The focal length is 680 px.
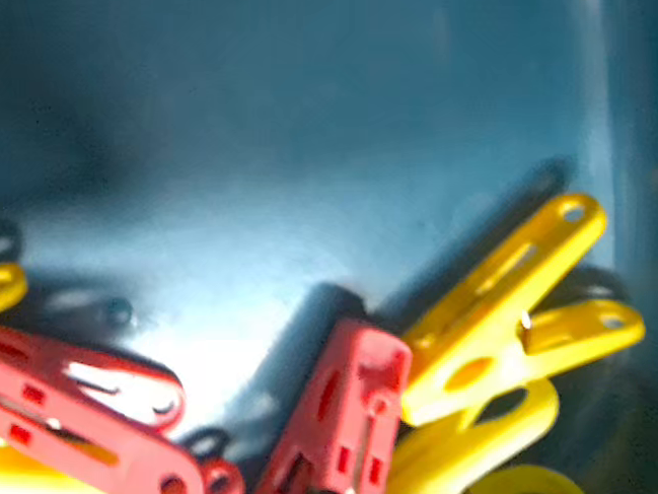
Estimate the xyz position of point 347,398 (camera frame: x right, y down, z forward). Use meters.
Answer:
(0.001, 0.027, 0.145)

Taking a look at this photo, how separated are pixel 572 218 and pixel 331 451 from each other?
68mm

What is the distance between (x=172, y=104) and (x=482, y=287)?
0.07m

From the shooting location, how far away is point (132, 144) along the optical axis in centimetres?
12.4

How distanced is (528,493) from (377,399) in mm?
49

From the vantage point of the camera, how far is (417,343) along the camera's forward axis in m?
0.16

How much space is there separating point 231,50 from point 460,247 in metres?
0.07

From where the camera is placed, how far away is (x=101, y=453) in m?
0.13

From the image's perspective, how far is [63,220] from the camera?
4.85 inches

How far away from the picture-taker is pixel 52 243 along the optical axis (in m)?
0.12

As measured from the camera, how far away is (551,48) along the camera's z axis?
155 mm

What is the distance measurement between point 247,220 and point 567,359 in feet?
0.23

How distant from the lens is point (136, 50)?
4.68 inches

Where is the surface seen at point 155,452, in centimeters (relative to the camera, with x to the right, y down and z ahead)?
(-3.3, 3.6, 13.0)

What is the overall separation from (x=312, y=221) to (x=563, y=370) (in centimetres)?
5.9

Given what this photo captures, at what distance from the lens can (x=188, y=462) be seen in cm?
13.3

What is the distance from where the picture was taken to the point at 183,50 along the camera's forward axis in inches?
4.82

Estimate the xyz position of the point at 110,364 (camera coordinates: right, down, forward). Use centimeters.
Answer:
(-4.3, 2.2, 13.3)
